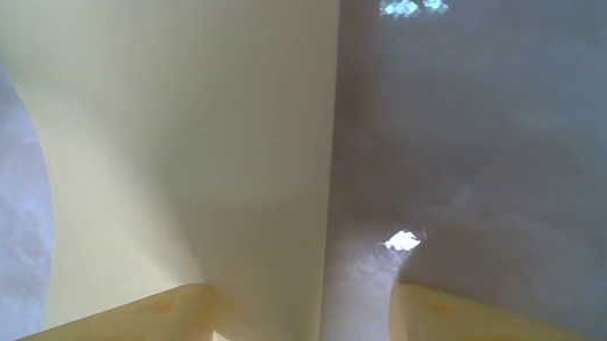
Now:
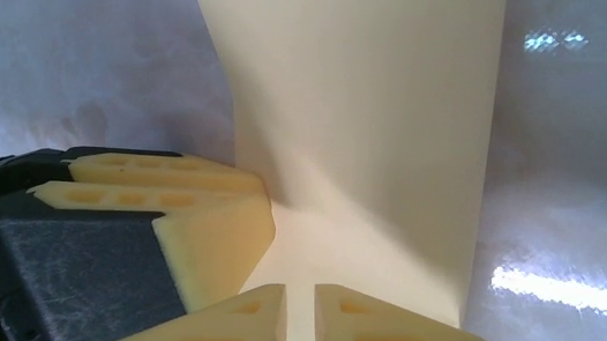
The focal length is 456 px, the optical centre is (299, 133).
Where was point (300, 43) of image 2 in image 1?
[96, 6]
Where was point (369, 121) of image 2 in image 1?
[192, 107]
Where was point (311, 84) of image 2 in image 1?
[116, 61]
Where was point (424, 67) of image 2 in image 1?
[247, 35]
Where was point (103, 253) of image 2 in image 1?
out of view
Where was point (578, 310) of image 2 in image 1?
hidden
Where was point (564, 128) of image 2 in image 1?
[419, 109]
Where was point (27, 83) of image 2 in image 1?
out of view
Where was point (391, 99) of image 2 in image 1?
[214, 78]
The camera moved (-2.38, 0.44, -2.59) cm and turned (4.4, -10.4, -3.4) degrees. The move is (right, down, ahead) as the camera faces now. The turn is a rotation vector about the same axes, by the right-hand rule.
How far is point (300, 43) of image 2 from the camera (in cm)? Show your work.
Same point in image 1: (96, 6)
Lens distortion: small
Without the rotation = (96, 6) rotated by (-4.4, 10.4, 3.4) degrees = (197, 41)
Shift in x = 197 - 300 = -103 px
Pixels from centre = 197 - 299 = -102 px
Depth = (focal length * move right - pixels from centre * move ahead) / shift = (456 * (-2.38) - (-102) * (-2.59)) / (-103) = (-1085.28 - 264.18) / (-103) = -1349.46 / (-103) = 13.1 cm
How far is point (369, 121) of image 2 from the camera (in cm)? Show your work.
Same point in image 1: (192, 107)
Lens distortion: small
Without the rotation = (192, 107) rotated by (-4.4, 10.4, 3.4) degrees = (277, 139)
Shift in x = 277 - 369 = -92 px
Pixels from centre = 277 - 299 = -22 px
Depth = (focal length * move right - pixels from centre * move ahead) / shift = (456 * (-2.38) - (-22) * (-2.59)) / (-92) = (-1085.28 - 56.98) / (-92) = -1142.26 / (-92) = 12.4 cm
